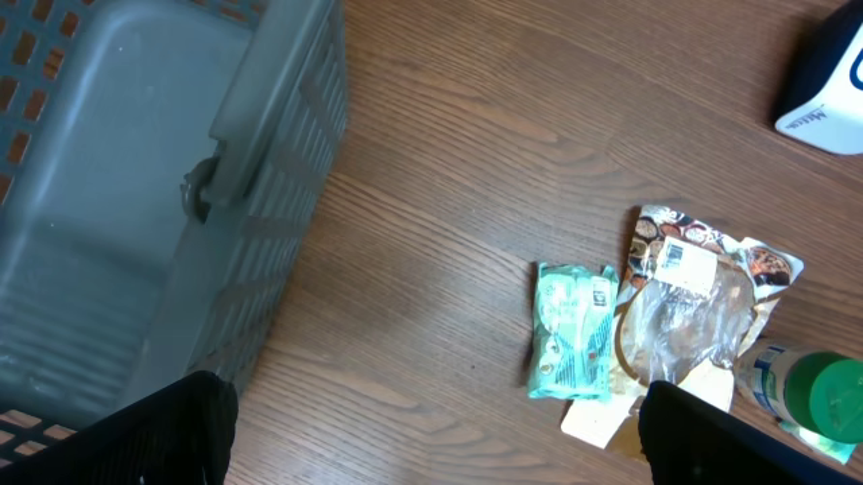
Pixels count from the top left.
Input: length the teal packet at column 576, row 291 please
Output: 117 mm
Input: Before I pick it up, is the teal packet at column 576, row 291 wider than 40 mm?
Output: Yes
